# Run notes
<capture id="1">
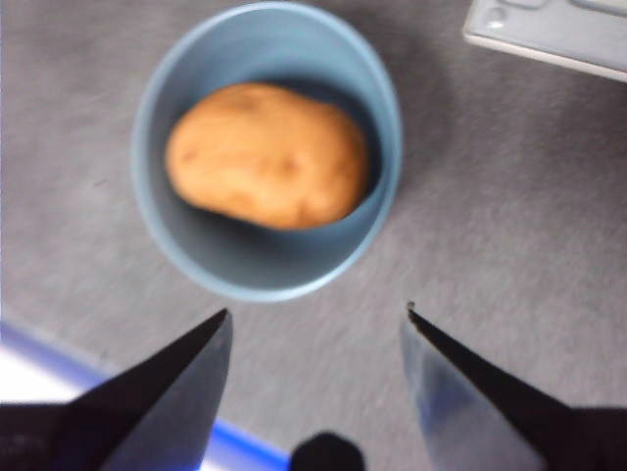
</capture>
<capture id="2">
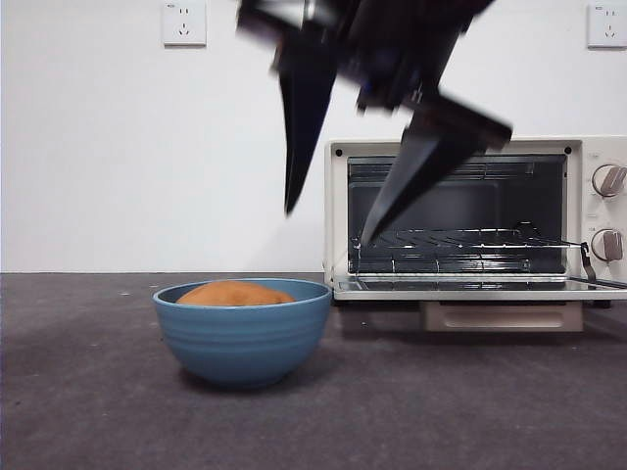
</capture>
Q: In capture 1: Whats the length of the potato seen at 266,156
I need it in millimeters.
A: Around 87 millimeters long.
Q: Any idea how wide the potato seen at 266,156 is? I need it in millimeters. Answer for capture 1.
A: Best guess: 58 millimeters.
